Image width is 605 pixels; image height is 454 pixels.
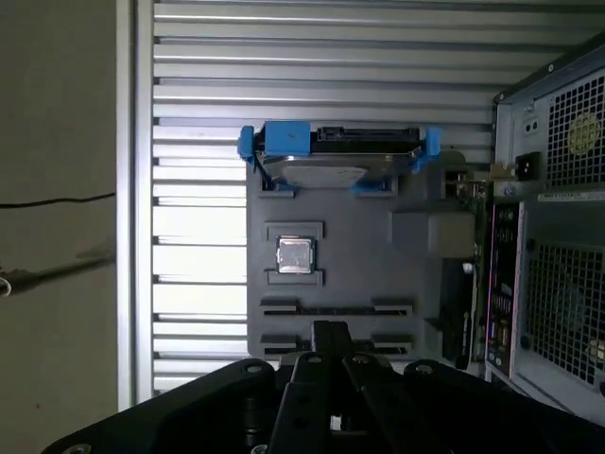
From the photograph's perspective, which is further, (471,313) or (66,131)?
(66,131)

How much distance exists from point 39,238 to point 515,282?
1.312 m

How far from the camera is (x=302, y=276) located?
36.0cm

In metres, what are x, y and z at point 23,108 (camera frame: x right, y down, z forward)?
(-0.867, -0.381, 1.143)

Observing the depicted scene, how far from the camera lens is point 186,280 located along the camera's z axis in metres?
0.377

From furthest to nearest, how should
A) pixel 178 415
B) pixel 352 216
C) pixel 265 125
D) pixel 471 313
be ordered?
pixel 352 216 → pixel 471 313 → pixel 265 125 → pixel 178 415

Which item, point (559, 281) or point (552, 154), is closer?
point (559, 281)

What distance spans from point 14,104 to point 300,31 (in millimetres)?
1198

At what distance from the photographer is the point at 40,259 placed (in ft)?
3.808

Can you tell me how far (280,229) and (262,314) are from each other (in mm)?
82

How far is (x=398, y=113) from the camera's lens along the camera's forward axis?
1.214ft

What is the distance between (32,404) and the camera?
118.5cm

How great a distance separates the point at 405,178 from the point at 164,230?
0.801ft

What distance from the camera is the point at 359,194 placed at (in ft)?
1.168

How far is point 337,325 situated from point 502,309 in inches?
9.77

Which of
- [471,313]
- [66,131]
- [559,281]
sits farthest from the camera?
[66,131]

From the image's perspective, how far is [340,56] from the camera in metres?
0.367

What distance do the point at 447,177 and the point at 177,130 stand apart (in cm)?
26.2

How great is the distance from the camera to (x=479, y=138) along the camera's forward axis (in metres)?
0.372

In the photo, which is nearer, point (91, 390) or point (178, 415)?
point (178, 415)

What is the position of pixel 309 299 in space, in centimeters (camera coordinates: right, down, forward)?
(0.6, 6.7, 36.8)

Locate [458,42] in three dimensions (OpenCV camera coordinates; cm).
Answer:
(15.4, -18.8, 36.7)

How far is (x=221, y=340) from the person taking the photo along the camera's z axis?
14.92 inches
